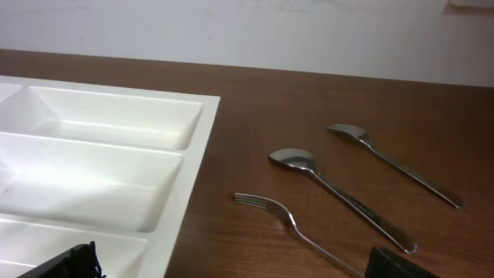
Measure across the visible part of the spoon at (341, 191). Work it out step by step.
Physical size ≈ 17.7 cm
Endpoints: (281, 150), (415, 242)
Apparent size = √((415 − 281)² + (242 − 150)²) = 163 px
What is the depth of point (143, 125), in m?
0.396
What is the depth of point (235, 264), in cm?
25.4
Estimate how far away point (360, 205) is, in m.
0.310
